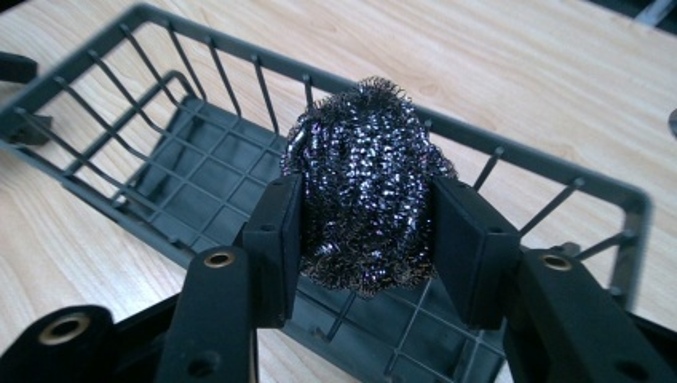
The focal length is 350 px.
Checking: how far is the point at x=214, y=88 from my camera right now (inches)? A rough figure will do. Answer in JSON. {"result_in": 11}
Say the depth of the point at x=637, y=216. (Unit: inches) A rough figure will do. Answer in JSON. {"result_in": 4}
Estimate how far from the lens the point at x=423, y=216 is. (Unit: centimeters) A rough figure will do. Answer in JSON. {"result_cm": 9}
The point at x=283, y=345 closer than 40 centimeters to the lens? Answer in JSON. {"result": true}
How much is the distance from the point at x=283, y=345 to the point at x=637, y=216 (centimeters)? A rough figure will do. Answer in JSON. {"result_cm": 17}
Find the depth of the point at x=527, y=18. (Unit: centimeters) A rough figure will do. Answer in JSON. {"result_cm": 30}
